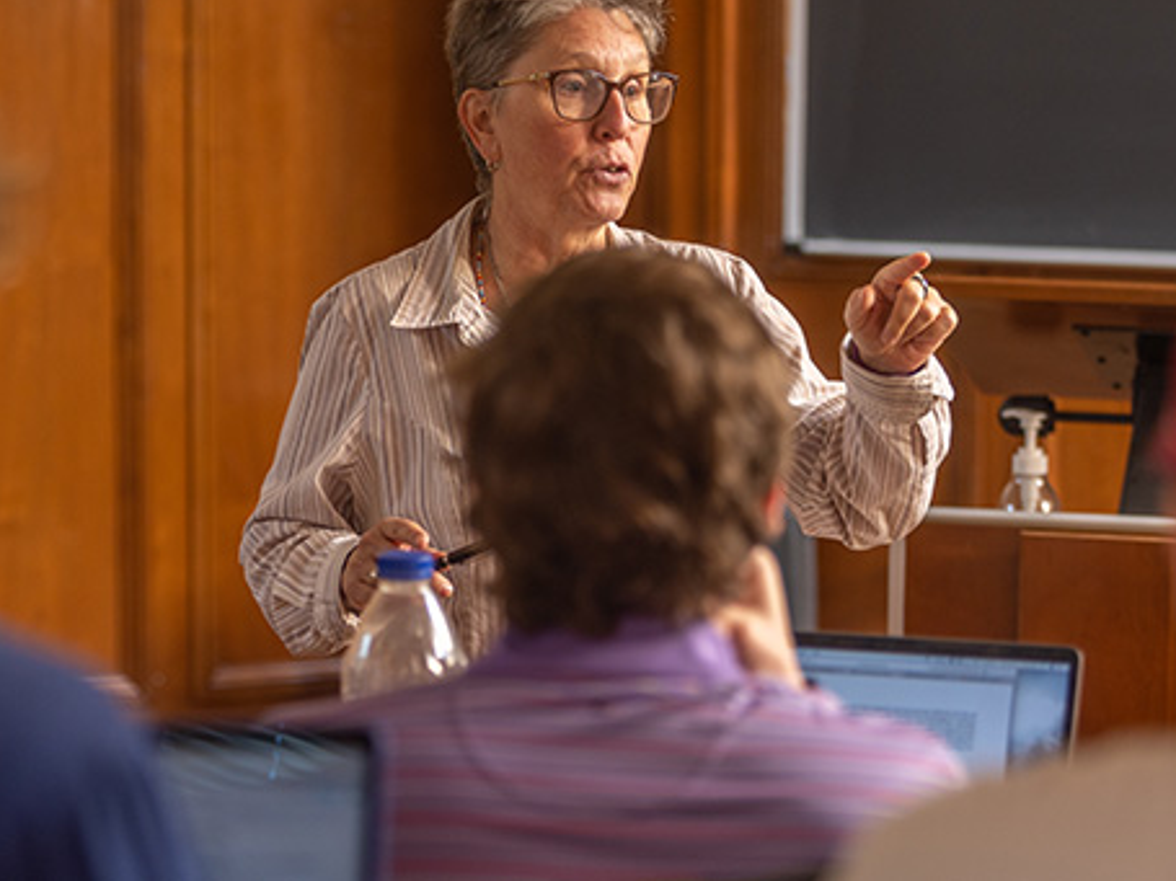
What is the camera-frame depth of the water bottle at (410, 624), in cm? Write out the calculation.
Edge pixels: (399, 549), (399, 689)
True size across the line of sight ~ 7.9 cm
Apparent size = 689 - 549 = 140 px
Focal length ~ 5850 px
Depth = focal length * true size / apparent size = 5850 * 7.9 / 140 = 330.1 cm
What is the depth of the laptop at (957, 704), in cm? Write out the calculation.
Edge pixels: (803, 673), (1081, 688)
True size across the line of sight ~ 15.0 cm
Apparent size = sqrt((1081 - 803)**2 + (688 - 673)**2) = 278 px
Depth = focal length * true size / apparent size = 5850 * 15.0 / 278 = 315.6 cm
